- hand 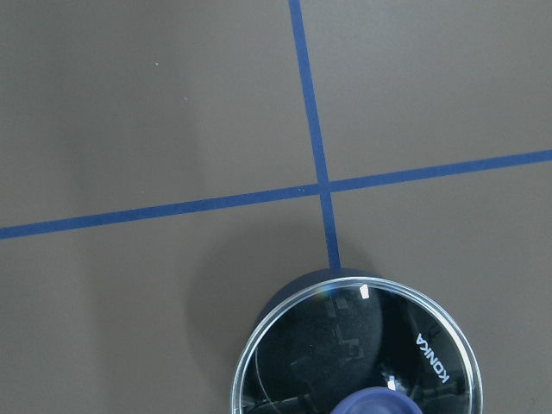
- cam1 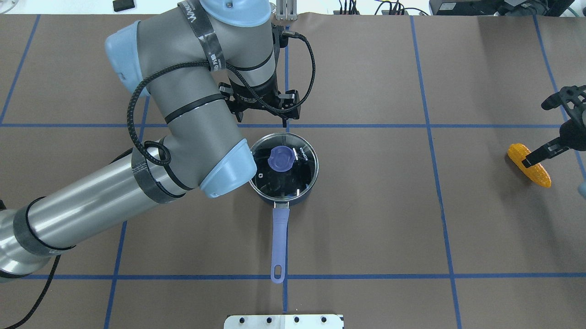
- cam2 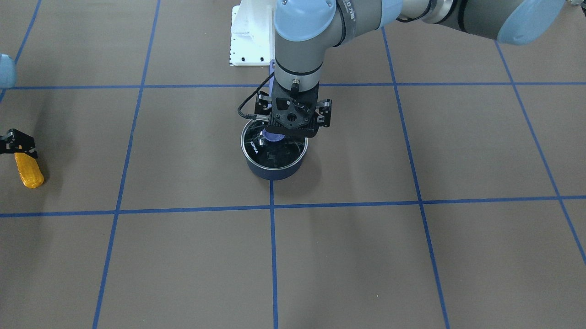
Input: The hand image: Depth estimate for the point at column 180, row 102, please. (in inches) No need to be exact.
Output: 14 in.
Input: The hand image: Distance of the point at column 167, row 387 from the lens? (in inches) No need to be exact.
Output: 14 in.
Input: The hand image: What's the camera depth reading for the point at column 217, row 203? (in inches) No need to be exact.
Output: 14 in.
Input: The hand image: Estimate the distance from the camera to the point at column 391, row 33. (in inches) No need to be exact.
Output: 14 in.
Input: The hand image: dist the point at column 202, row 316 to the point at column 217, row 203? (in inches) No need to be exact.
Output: 4 in.
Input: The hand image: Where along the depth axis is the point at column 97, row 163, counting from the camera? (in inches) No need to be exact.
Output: 14 in.
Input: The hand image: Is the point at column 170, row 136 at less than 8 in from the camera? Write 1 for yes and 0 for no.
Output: 0
